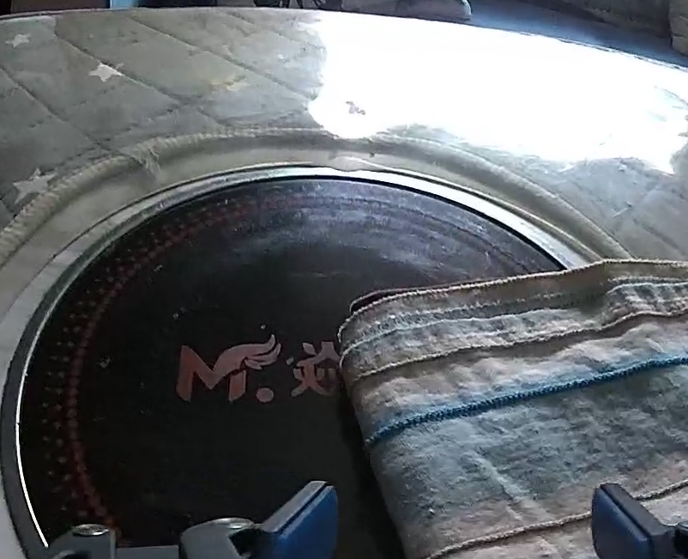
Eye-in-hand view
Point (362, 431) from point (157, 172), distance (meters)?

Estimated: 0.163 m.

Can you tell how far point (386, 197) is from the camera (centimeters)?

Close to 28.4 cm.

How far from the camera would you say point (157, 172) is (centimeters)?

I'd say 28.5 cm.

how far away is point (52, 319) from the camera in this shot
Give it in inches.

I'd estimate 8.5 in.

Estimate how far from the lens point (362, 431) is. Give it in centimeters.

About 19.4 cm.

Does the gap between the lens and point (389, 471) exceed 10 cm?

yes

